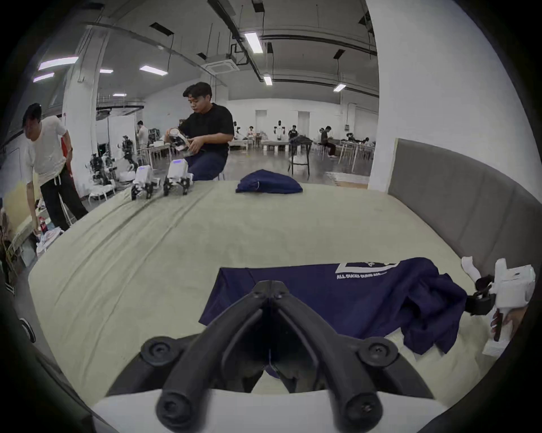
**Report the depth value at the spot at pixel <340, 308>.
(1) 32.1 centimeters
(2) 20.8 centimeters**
2

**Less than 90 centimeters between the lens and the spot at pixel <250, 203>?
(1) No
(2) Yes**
2

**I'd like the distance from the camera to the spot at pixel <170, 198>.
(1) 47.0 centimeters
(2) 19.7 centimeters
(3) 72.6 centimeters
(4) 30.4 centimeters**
3

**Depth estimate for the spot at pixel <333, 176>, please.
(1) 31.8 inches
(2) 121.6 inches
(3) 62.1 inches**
2

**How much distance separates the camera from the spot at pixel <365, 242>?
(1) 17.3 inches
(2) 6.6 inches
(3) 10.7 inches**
1

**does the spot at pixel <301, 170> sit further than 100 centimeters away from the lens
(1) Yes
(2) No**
1

